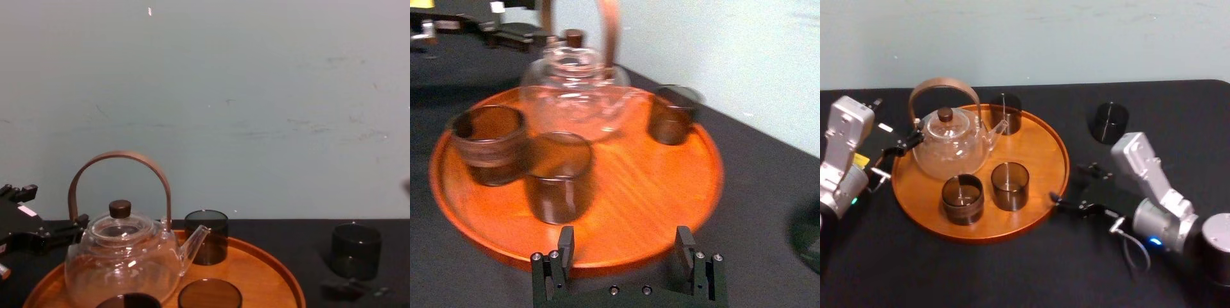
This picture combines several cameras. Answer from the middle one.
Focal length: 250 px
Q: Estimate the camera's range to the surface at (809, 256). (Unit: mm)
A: 229 mm
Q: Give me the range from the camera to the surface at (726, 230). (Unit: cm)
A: 25 cm
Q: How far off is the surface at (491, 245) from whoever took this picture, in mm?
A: 201 mm
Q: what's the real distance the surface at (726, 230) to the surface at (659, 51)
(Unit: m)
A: 0.39 m
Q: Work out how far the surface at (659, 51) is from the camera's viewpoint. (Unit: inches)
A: 20 in
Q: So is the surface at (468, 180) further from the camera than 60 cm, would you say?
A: No
